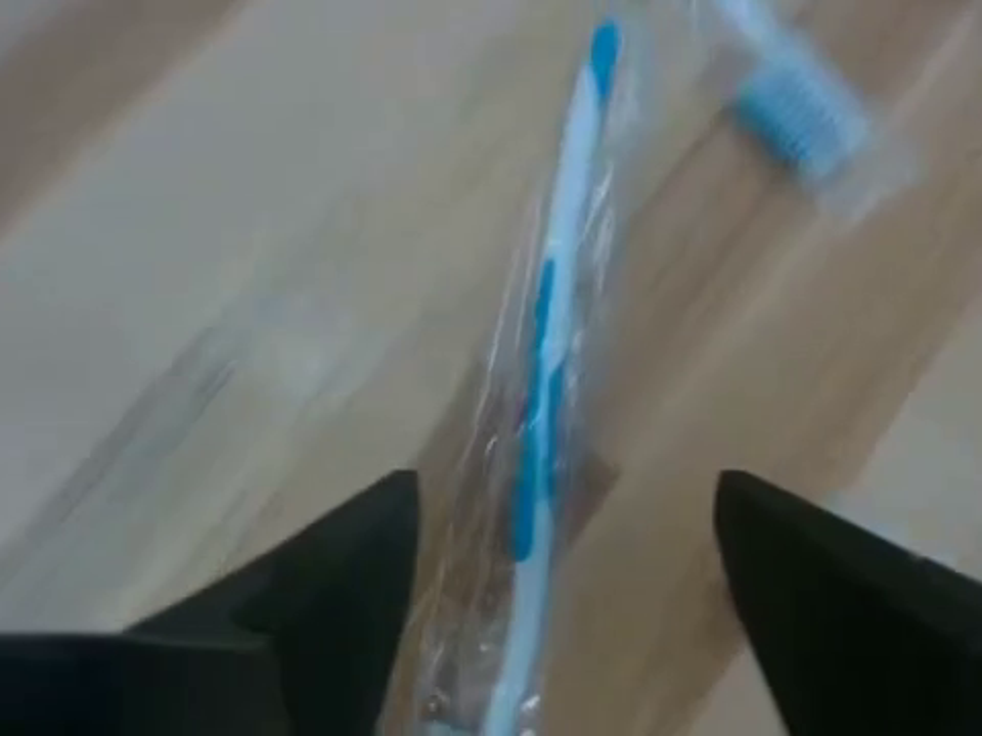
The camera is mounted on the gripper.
- What's the fingertip-to-target distance if the target is the blue wrapped toothbrush at [547, 389], in centimeters?
= 4.1
